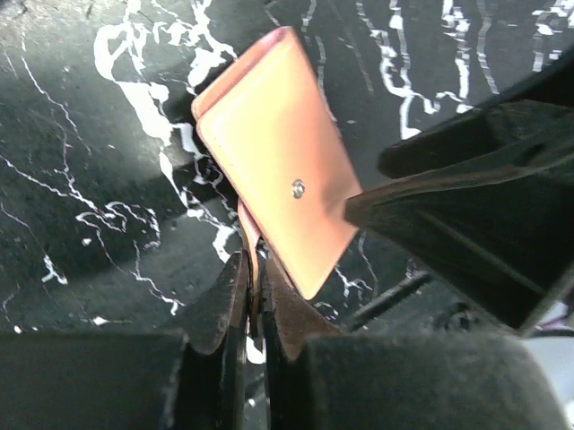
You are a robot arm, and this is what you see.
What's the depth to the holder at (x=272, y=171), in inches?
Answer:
Approximately 6.4 inches
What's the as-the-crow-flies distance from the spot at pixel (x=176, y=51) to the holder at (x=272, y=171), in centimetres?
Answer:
Approximately 6.6 centimetres
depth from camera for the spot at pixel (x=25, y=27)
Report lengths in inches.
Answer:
Approximately 5.2 inches
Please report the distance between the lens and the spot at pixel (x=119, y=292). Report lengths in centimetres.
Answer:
Approximately 18.3 centimetres
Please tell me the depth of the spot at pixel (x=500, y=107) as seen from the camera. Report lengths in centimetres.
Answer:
Approximately 15.6 centimetres
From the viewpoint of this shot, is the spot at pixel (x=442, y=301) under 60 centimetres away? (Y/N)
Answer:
Y
